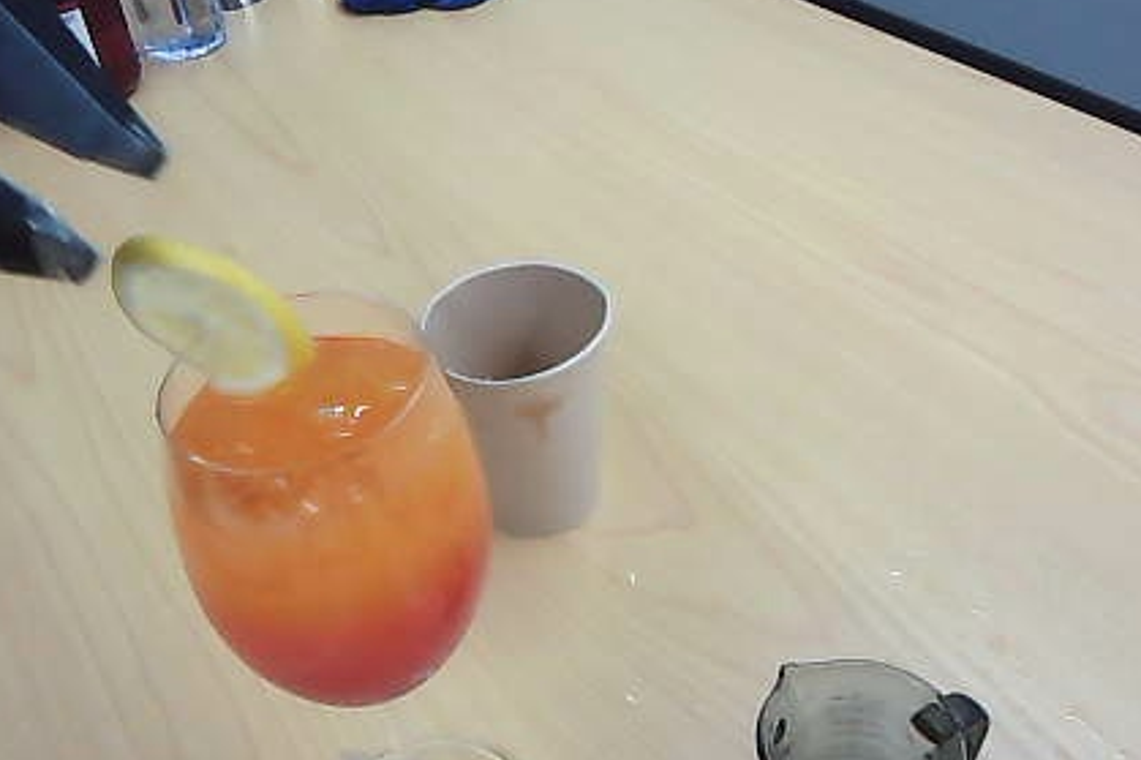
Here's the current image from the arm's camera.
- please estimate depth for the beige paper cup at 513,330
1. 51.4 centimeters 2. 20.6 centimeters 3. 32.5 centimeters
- 1. 51.4 centimeters
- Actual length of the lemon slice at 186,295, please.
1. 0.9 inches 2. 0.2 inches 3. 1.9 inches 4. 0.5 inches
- 3. 1.9 inches
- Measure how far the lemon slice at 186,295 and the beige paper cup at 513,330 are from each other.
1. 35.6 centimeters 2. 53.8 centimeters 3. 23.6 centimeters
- 3. 23.6 centimeters
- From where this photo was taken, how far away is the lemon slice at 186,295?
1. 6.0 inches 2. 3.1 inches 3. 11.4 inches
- 3. 11.4 inches
